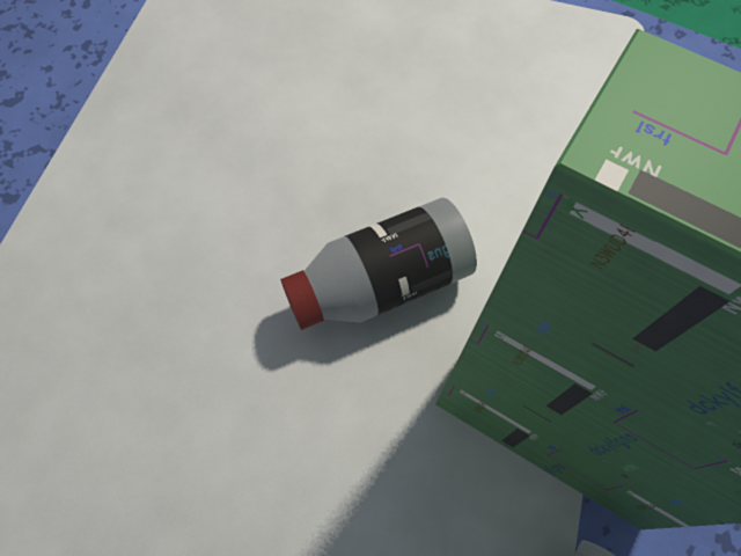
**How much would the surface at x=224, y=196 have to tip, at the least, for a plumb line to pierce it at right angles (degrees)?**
0

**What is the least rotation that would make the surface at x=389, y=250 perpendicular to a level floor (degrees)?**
83

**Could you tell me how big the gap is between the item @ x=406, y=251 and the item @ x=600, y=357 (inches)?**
1.1

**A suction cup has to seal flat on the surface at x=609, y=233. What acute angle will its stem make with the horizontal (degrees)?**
0

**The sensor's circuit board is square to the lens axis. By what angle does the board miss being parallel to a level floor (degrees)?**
24

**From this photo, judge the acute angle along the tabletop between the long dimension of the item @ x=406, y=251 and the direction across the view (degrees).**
25

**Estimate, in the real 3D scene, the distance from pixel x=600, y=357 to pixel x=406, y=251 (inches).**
5.9

